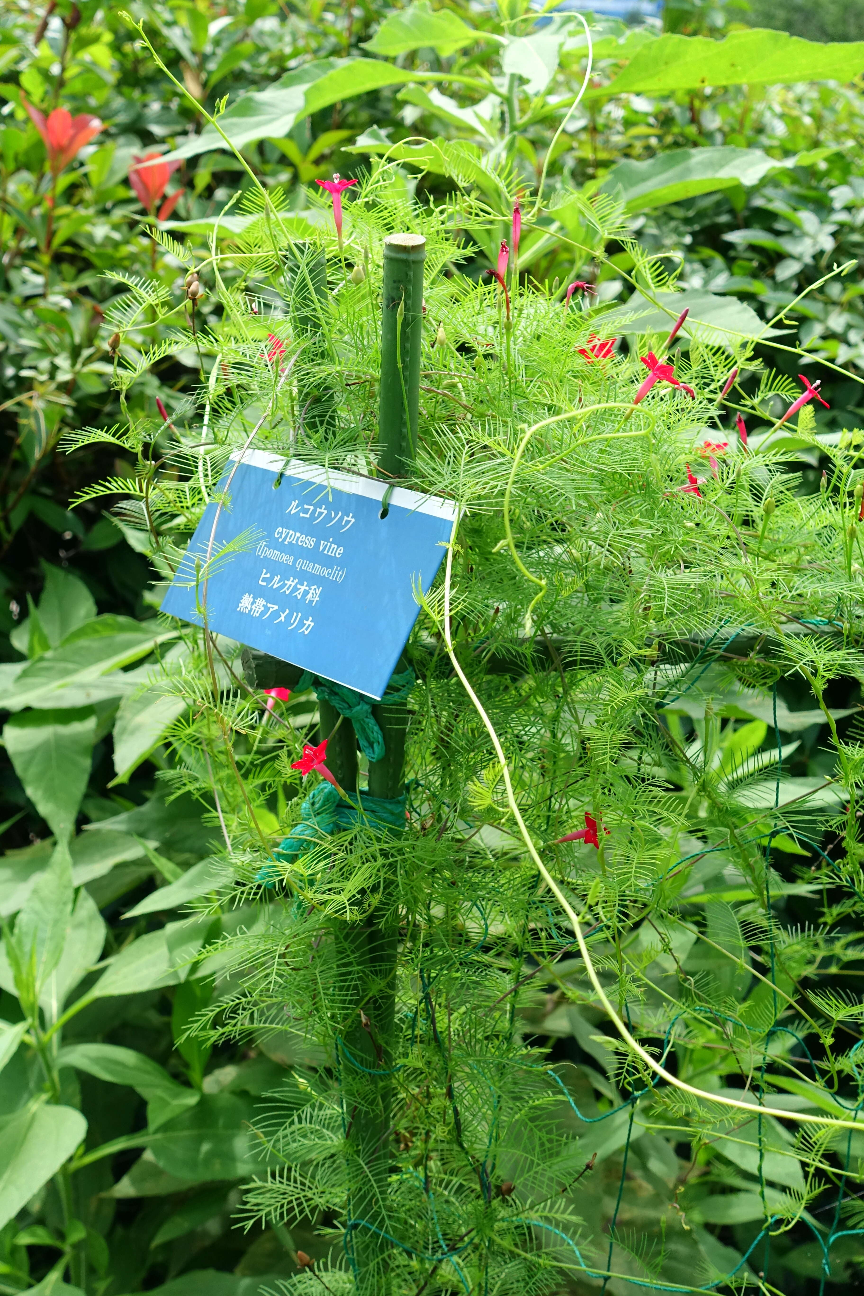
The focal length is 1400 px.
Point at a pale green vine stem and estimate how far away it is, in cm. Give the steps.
Position in the image: (195, 103)
Opposite edges: (121, 9), (268, 200)
Span in pixels = √((268 − 121)² + (200 − 9)²) = 241 px
True span ≈ 10.8 cm
Distance = focal length × true span / span in pixels = 1400 × 10.8 / 241 = 62.7 cm
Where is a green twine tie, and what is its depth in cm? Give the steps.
Position in the image: (334, 821)
Opposite edges: (255, 875), (403, 796)
Span in pixels = √((403 − 255)² + (875 − 796)²) = 168 px
True span ≈ 8.5 cm
Distance = focal length × true span / span in pixels = 1400 × 8.5 / 168 = 70.8 cm
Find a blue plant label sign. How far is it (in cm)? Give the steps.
Position in the image: (312, 567)
Opposite edges: (188, 551), (432, 579)
Span in pixels = √((432 − 188)² + (579 − 551)²) = 246 px
True span ≈ 11.6 cm
Distance = focal length × true span / span in pixels = 1400 × 11.6 / 246 = 66.0 cm
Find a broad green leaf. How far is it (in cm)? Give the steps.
Position in the image: (294, 103)
Opposite edges: (165, 154), (413, 71)
Span in pixels = √((413 − 165)² + (154 − 71)²) = 262 px
True span ≈ 19.2 cm
Distance = focal length × true span / span in pixels = 1400 × 19.2 / 262 = 102.6 cm
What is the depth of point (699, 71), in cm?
98.3
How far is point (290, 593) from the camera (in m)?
0.671
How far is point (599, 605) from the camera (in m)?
0.689
